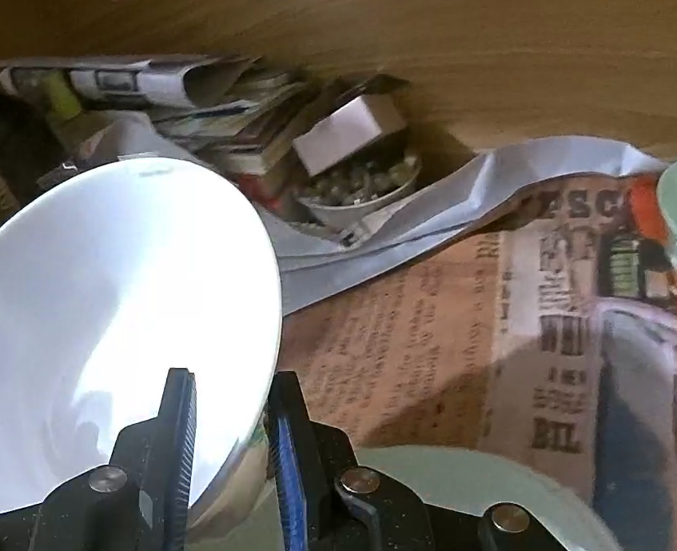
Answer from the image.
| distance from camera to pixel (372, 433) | 25 cm |
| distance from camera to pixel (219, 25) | 41 cm |
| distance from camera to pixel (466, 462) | 19 cm |
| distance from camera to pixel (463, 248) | 35 cm |
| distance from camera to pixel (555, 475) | 21 cm |
